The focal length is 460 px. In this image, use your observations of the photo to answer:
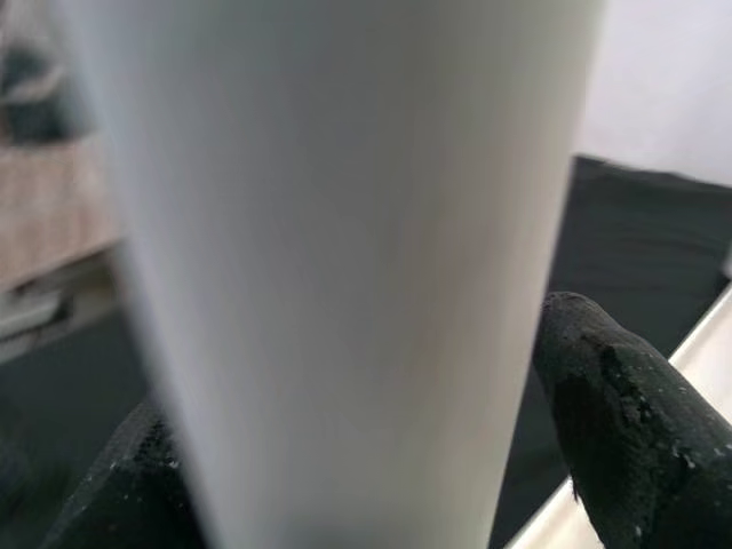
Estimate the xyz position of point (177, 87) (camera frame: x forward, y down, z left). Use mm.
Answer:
(44, -17, 18)

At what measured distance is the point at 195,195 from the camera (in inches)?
1.90

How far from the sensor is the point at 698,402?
0.201 feet

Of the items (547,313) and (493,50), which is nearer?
(493,50)

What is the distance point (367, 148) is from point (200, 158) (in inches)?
0.66

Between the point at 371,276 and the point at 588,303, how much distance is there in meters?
0.050

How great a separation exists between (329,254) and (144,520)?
0.043 m

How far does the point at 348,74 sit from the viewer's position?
42 mm

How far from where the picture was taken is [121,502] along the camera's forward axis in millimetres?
59

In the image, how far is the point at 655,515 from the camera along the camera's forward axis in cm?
5.8

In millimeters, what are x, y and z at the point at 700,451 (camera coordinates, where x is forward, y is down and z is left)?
(56, 22, -40)

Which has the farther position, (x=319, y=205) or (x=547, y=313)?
(x=547, y=313)

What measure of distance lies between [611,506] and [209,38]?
74 mm

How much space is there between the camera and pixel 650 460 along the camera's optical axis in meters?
0.060

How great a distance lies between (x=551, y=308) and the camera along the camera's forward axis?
83 mm

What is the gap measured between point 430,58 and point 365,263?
2.1 cm

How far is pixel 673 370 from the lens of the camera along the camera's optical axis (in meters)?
0.066

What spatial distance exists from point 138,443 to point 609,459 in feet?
0.215

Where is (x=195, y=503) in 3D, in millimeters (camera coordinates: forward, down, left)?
(63, 32, 23)

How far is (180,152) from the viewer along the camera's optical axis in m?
0.047

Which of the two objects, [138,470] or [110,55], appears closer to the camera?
[110,55]
